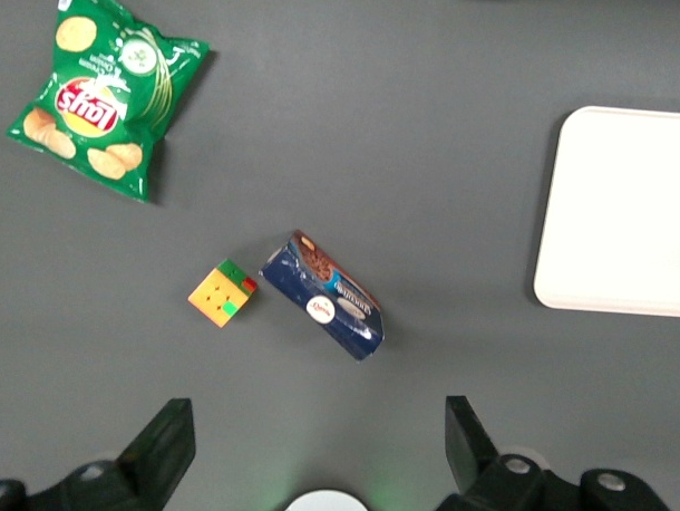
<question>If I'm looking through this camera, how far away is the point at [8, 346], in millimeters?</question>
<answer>Approximately 603mm</answer>
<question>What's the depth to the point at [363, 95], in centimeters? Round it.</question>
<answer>Approximately 50cm</answer>
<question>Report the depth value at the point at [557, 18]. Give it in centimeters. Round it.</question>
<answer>Approximately 47cm</answer>
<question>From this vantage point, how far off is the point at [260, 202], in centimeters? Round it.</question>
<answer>Approximately 55cm</answer>
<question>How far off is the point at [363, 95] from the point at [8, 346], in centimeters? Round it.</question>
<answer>Approximately 59cm</answer>
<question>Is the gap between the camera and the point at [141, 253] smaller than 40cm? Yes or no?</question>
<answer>No</answer>
